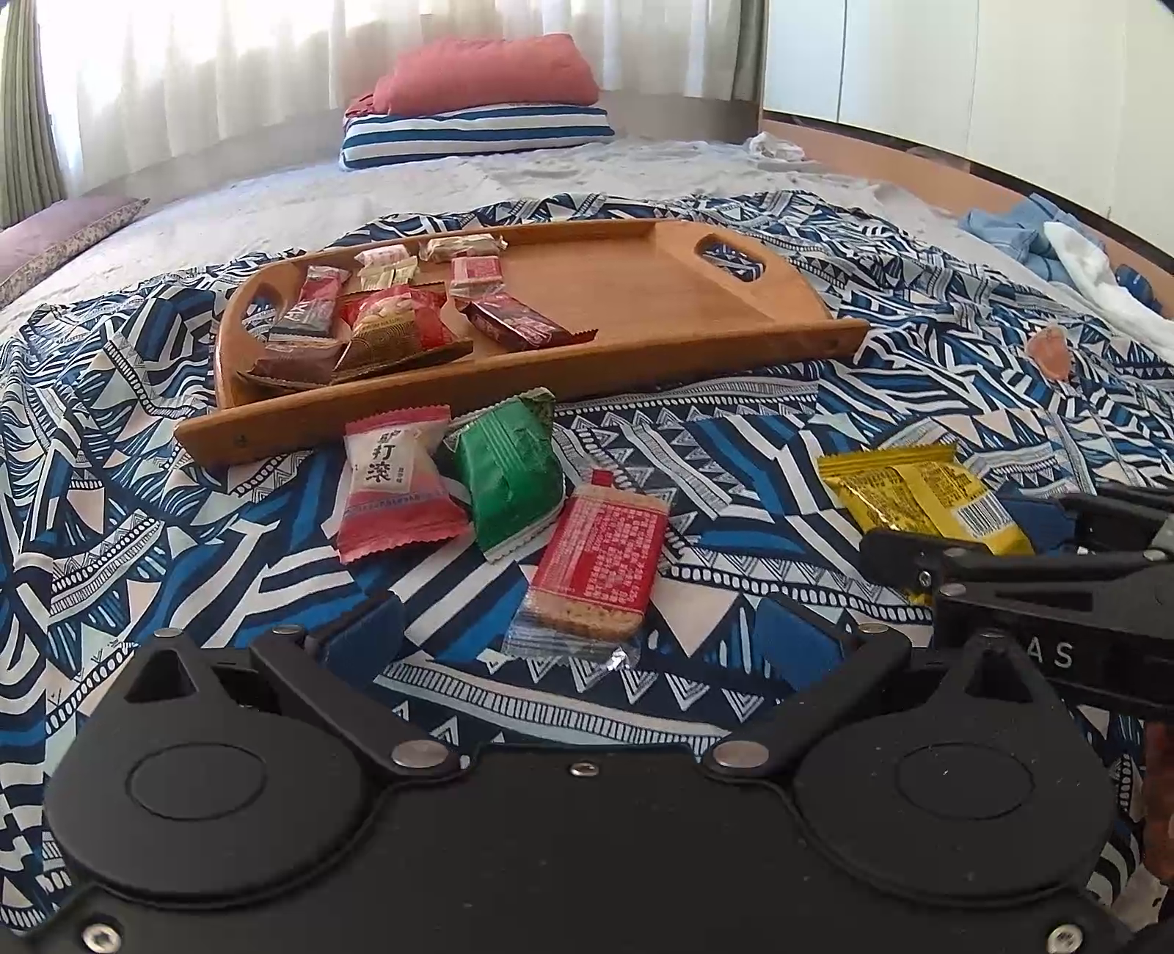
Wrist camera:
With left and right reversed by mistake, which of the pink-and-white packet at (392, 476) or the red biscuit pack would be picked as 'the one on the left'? The red biscuit pack
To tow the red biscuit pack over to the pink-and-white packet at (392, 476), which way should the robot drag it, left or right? Left
